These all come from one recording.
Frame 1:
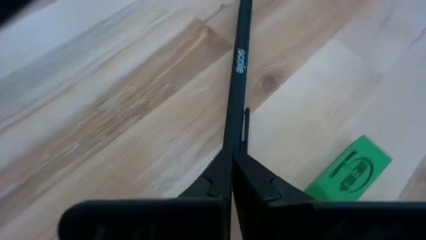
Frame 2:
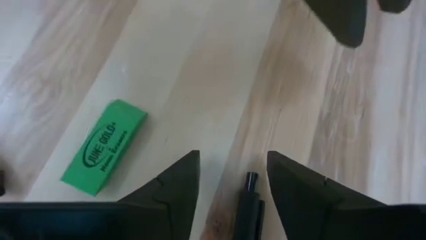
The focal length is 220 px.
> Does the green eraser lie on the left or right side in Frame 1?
Right.
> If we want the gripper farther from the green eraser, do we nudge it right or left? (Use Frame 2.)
Right.
